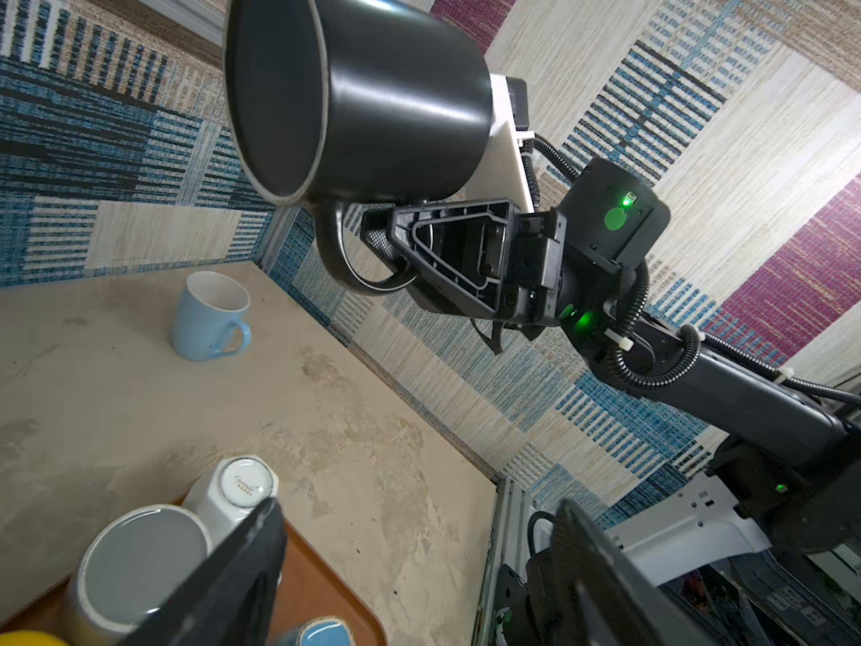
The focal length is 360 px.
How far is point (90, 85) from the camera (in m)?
0.423
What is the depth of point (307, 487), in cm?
48.6
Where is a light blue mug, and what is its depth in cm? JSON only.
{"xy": [200, 319], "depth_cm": 48.2}
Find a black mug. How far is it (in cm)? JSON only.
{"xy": [361, 92], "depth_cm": 12.4}
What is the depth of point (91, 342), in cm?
45.9
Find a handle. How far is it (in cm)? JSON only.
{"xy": [239, 324], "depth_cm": 50.3}
